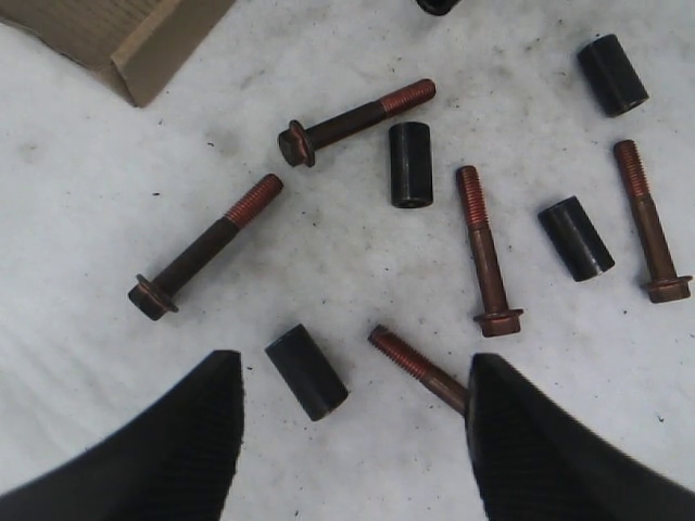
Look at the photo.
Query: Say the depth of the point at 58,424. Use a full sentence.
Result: The z-distance from the camera to the point at 58,424 is 20.2 cm.
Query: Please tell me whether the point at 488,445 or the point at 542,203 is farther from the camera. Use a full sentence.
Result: Of the point at 488,445 and the point at 542,203, the camera is farther from the point at 542,203.
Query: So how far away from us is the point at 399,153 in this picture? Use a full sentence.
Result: The distance from the camera to the point at 399,153 is 22.3 cm.
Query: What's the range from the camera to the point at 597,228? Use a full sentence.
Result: From the viewpoint of this photo, the point at 597,228 is 24.1 cm away.
